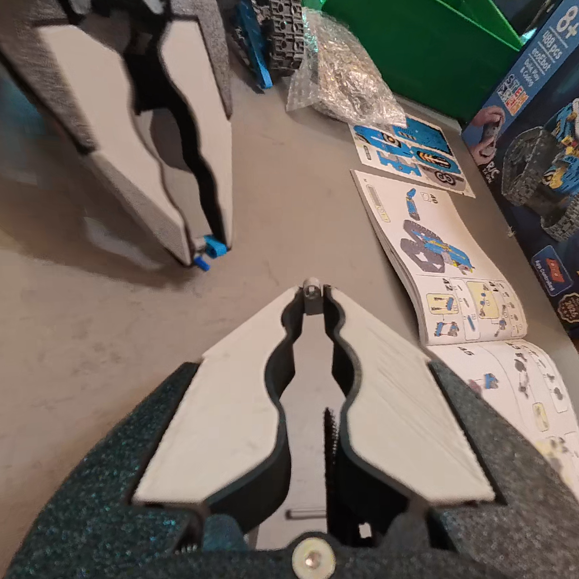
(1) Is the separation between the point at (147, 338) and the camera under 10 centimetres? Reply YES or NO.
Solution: NO
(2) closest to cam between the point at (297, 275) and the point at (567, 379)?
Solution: the point at (297, 275)
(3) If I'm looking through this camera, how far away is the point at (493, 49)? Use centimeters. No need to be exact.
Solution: about 46 centimetres
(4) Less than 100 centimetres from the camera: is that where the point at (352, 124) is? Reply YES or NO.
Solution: YES
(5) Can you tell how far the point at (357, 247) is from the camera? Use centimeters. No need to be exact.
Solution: about 30 centimetres
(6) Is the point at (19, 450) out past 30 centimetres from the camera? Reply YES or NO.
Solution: NO
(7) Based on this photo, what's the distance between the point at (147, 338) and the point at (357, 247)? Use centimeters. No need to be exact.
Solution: about 18 centimetres
